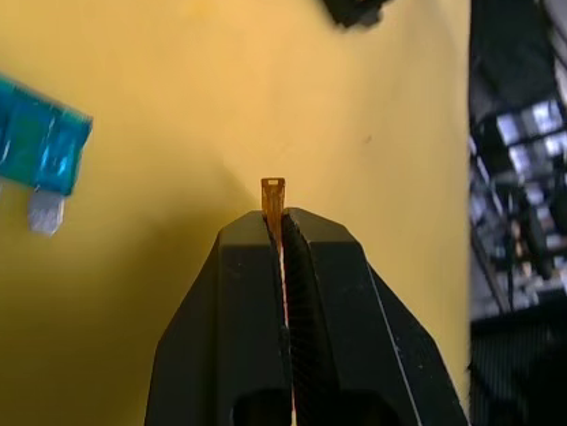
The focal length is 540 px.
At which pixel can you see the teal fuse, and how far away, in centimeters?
(19, 145), 7.2 centimeters

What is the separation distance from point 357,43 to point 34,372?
0.174 meters

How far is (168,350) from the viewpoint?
0.065 meters

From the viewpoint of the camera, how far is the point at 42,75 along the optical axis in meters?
0.082

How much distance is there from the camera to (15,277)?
0.071m

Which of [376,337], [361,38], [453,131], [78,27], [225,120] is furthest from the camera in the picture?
[453,131]

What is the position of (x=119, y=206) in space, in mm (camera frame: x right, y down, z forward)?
(-28, -1, 89)

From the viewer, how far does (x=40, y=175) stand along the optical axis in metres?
0.074

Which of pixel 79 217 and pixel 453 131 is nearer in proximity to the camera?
pixel 79 217

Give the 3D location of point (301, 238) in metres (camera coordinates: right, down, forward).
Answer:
(0.003, 0.004, 0.086)

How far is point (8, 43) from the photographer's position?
0.259ft

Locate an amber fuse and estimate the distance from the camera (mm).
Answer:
(273, 195), 107 mm

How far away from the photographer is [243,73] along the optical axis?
13.2 centimetres

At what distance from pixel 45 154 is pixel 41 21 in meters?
0.026

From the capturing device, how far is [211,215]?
109 mm

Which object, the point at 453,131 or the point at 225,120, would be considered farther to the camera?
the point at 453,131

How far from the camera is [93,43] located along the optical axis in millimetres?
93

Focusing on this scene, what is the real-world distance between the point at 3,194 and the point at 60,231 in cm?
1.0
